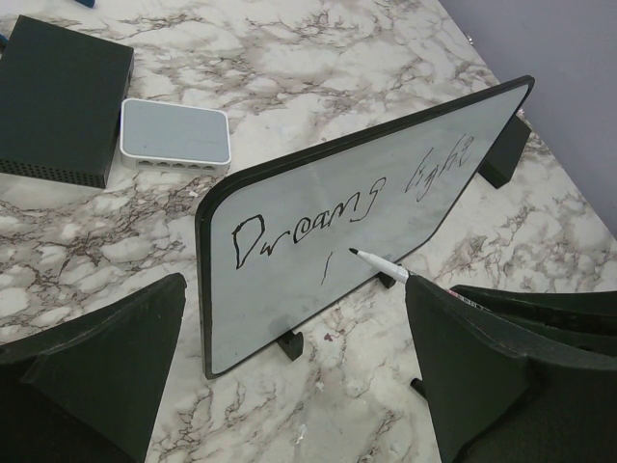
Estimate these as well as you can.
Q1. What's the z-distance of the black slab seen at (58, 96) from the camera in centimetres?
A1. 33.6 cm

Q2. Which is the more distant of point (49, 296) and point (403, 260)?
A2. point (403, 260)

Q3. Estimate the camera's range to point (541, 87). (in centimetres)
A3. 70.2 cm

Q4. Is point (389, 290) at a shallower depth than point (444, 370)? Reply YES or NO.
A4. NO

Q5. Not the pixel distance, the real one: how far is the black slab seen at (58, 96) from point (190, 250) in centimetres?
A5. 18.0 cm

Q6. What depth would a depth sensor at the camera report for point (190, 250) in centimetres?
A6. 35.4 cm

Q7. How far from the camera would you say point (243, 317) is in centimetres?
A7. 25.4 cm

